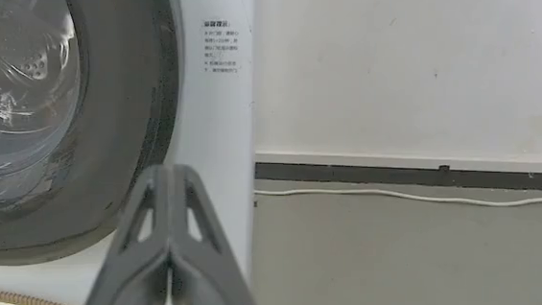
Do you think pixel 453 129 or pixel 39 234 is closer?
pixel 39 234

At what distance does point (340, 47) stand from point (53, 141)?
653 millimetres

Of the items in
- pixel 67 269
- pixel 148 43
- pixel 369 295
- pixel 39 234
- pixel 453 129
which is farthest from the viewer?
pixel 453 129

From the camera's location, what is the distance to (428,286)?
852mm

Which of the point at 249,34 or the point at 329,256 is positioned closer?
the point at 249,34

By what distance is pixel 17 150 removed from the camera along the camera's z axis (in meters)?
0.483

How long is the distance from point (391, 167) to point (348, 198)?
0.371ft

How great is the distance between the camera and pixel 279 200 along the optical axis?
1051 millimetres

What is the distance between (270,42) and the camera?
959 millimetres

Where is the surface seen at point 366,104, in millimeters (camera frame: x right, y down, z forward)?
(189, -99, 1031)

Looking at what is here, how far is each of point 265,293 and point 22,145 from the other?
0.483 meters

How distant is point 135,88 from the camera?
1.266ft

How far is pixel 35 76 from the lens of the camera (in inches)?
17.82

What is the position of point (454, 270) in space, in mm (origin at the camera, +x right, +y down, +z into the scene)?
(305, 203, 890)

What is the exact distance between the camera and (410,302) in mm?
817

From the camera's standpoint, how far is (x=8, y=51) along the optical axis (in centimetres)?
44.3

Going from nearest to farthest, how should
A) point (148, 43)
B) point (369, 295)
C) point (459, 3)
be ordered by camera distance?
point (148, 43) → point (369, 295) → point (459, 3)

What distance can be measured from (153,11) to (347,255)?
2.183 feet

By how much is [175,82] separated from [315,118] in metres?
0.691

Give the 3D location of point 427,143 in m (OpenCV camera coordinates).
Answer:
(0.315, -0.019, 1.073)

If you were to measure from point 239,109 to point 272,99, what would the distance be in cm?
59.4

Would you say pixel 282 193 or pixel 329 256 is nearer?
pixel 329 256

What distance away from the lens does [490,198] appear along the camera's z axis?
1086mm
